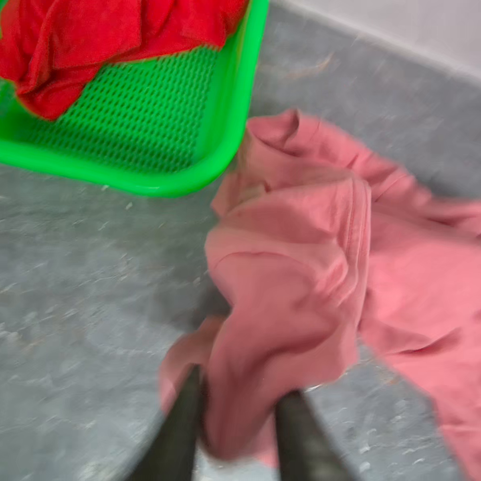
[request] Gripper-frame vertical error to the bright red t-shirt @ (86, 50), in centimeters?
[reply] 11.9 cm up.
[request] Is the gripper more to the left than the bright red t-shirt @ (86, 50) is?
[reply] Nope.
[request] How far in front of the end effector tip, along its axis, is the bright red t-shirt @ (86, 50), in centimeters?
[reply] 26.0 cm.
